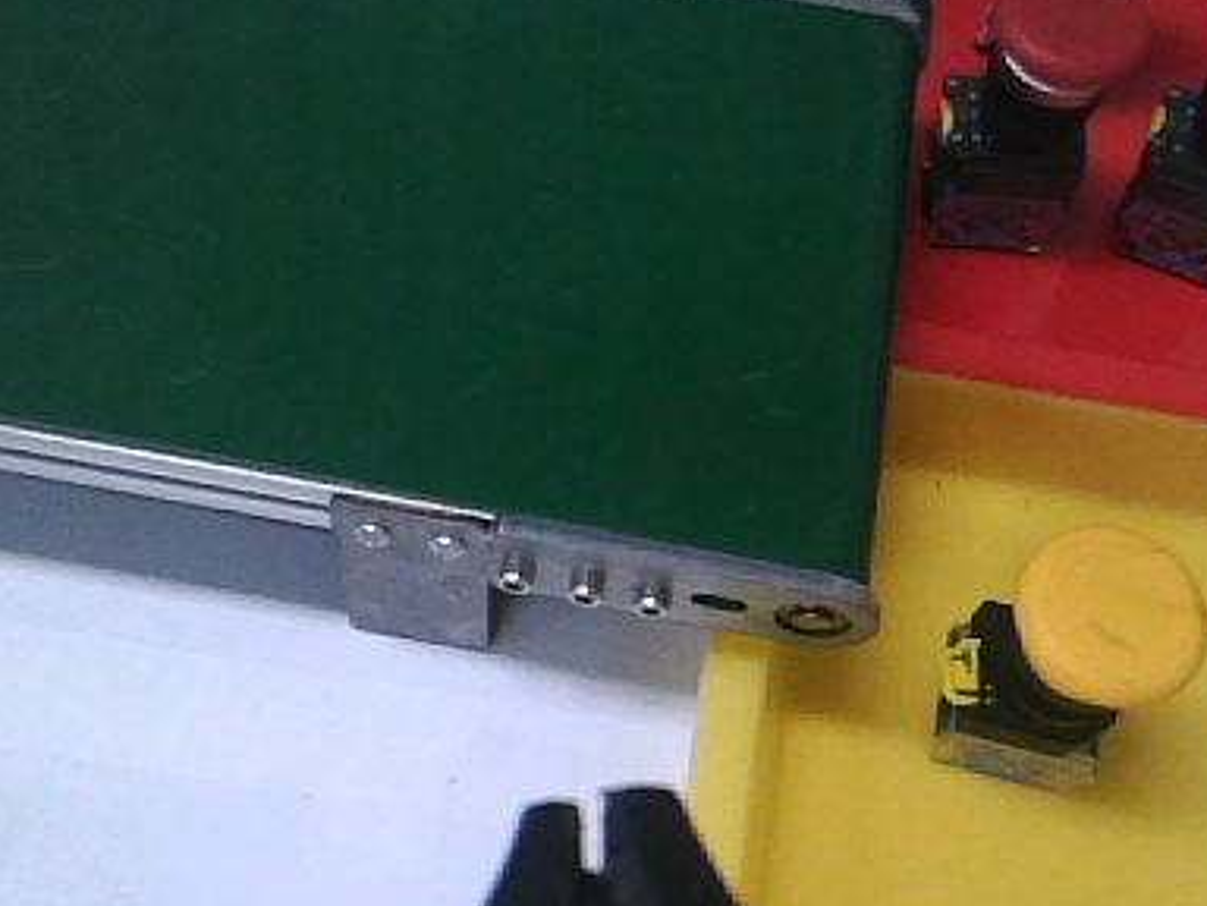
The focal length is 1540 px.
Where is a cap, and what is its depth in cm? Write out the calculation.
Position in the image: (1111, 611)
Endpoints: (1112, 530), (1112, 709)
Size in the image = 709 - 530 = 179 px
Actual size: about 3.6 cm
Distance = focal length * actual size / size in the image = 1540 * 3.6 / 179 = 31.0 cm
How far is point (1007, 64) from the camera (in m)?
0.373
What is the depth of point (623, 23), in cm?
36.7
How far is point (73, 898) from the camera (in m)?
0.340
